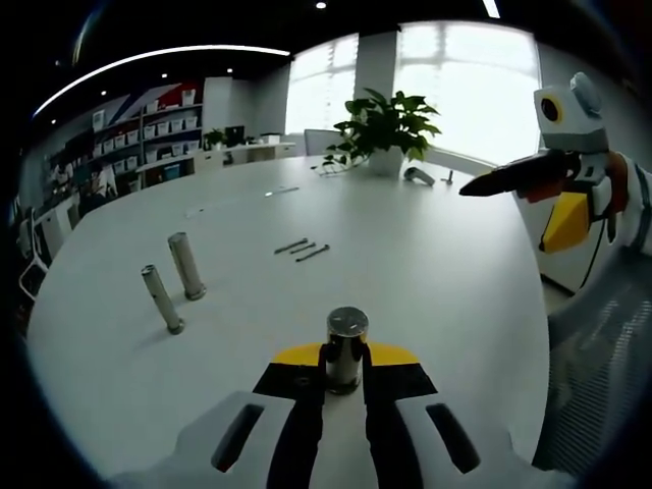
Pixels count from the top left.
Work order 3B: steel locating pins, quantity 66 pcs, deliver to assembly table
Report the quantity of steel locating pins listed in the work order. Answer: The work order lists 66 pcs of steel locating pins.
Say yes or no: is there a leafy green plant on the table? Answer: Yes, there is.
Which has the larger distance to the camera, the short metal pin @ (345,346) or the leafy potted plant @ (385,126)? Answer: leafy potted plant
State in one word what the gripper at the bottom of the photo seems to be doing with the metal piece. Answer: Grasping
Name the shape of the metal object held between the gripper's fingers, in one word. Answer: Cylinder
